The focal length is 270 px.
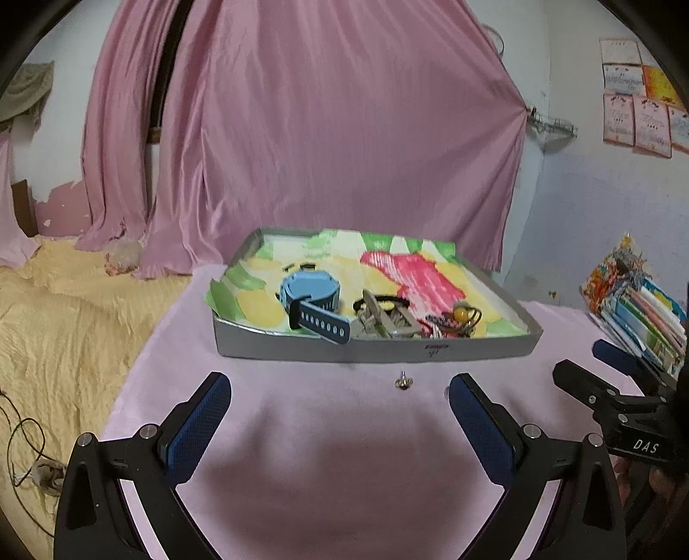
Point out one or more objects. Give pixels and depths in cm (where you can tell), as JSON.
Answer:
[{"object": "rumpled yellow quilted bedspread", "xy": [64, 318]}, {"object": "large pink pleated curtain", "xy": [327, 129], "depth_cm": 84.0}]

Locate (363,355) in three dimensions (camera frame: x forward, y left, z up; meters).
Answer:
(0.210, -0.018, -0.044)

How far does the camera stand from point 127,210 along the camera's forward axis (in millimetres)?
1003

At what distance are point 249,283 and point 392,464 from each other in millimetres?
229

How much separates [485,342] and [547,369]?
0.126 m

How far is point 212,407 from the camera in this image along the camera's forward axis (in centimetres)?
8.6

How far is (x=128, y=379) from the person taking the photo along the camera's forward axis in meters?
0.150

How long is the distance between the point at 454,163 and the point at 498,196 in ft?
0.939

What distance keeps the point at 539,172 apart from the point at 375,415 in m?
1.582

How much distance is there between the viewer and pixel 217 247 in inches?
29.65

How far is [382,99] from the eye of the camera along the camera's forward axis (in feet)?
2.639

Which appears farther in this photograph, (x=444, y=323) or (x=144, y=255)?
(x=144, y=255)

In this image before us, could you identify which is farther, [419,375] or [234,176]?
[234,176]

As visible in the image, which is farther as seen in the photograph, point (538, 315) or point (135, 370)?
point (538, 315)

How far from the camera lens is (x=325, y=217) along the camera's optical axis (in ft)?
3.231

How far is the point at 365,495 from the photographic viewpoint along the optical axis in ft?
0.405

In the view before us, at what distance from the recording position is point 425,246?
1.426 ft

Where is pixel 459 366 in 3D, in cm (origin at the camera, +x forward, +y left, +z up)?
(23.2, -11.4, -6.4)
